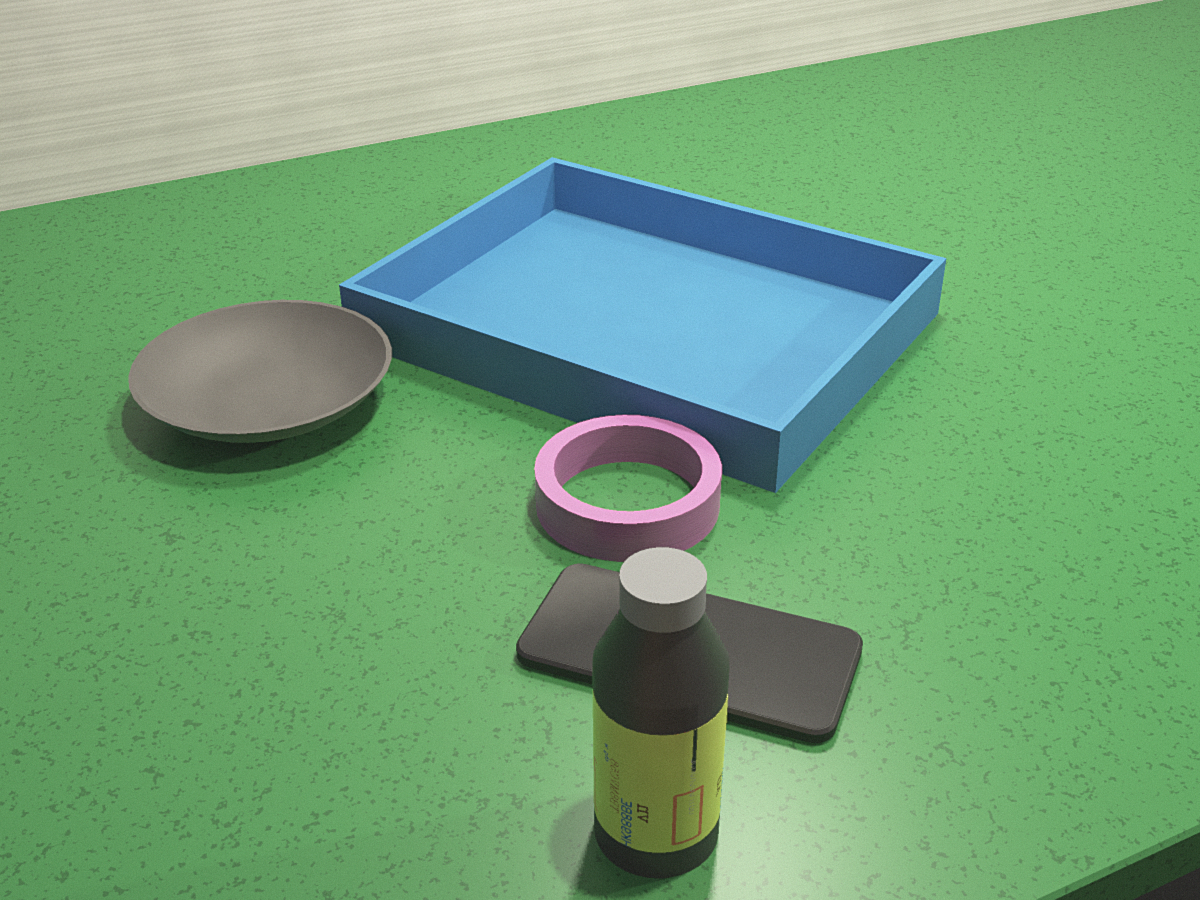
Would a ruler show the bottle as wider than 30 millimeters?
[1] Yes
[2] No
-> [1] Yes
Given the roll of tape and the tray, return the one farther from the camera.
[1] the tray
[2] the roll of tape
-> [1] the tray
The bottle and the bowl: which one is nearer to the camera?
[1] the bottle
[2] the bowl
-> [1] the bottle
